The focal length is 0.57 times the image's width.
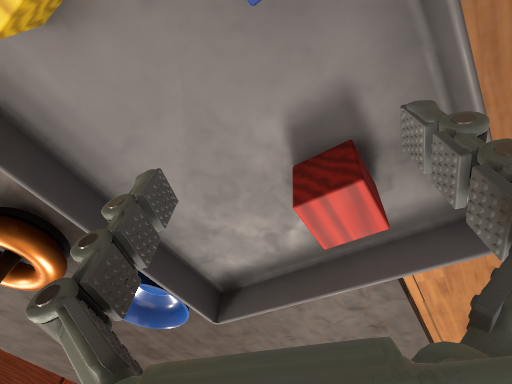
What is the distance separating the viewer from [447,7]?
146mm

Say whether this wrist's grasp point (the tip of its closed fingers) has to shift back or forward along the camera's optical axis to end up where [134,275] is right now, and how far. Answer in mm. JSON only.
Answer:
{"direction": "back", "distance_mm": 32}

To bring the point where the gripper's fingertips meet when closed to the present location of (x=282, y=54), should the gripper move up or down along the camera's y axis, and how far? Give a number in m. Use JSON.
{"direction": "up", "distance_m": 0.078}

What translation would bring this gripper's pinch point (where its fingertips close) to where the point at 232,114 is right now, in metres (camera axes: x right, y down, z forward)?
(-0.029, -0.045, 0.090)

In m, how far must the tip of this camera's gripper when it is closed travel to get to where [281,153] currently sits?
0.11

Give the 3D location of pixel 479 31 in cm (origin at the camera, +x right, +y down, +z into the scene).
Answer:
(61.9, -44.4, 83.1)

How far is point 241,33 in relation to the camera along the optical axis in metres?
0.20

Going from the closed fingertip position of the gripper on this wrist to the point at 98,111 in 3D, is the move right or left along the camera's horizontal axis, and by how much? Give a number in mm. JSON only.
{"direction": "left", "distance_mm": 140}

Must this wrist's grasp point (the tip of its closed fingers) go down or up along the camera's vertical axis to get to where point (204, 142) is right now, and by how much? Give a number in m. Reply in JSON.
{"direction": "up", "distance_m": 0.026}

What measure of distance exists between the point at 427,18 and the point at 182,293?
333 mm

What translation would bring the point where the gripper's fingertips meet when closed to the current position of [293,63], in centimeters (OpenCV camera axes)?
(1.6, -7.3, 6.1)

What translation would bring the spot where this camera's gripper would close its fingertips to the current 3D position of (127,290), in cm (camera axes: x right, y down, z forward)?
(-5.8, 5.3, -3.7)

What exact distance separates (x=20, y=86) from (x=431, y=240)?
38.0cm

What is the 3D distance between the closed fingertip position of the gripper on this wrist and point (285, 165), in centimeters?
11.8

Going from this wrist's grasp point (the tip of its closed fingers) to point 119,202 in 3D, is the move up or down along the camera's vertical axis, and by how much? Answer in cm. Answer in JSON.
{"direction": "down", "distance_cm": 2.1}

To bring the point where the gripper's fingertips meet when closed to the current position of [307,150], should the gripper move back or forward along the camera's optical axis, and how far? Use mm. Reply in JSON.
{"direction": "forward", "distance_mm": 105}

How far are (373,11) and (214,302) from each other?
345 millimetres

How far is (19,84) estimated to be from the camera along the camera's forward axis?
0.783 feet

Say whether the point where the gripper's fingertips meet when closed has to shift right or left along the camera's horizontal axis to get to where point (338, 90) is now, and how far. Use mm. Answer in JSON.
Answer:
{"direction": "right", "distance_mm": 50}

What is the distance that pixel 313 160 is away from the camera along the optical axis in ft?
0.82
